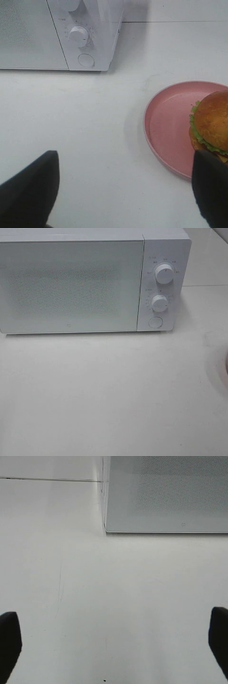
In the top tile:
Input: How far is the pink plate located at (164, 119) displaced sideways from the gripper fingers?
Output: About 0.078 metres right, I think.
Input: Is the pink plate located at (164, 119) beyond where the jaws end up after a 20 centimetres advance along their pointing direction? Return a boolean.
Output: True
